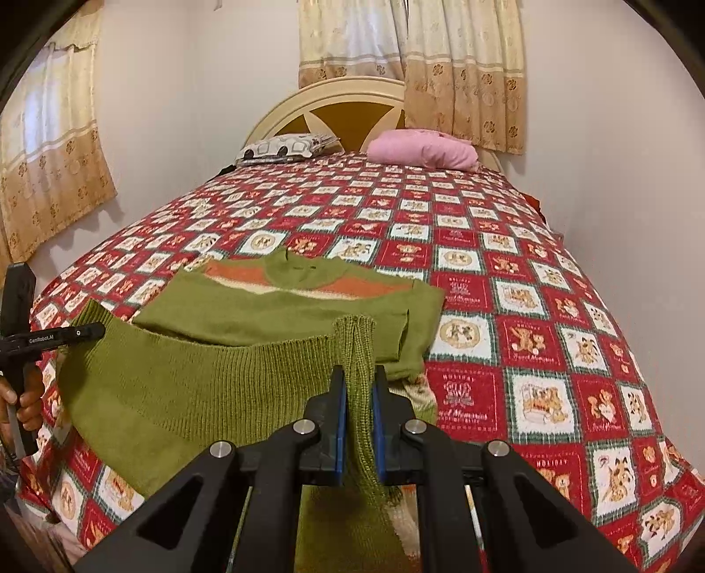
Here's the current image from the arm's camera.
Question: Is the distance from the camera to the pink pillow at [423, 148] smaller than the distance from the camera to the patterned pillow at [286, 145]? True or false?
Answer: True

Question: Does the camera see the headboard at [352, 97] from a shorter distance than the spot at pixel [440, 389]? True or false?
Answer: False

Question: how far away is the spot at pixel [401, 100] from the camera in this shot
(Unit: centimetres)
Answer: Around 131.3 cm

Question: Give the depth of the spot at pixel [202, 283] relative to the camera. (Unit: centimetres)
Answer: Around 38.0 cm

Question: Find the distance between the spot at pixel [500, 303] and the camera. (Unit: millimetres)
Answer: Around 346 mm

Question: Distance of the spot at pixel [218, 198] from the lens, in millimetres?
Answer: Around 926 mm

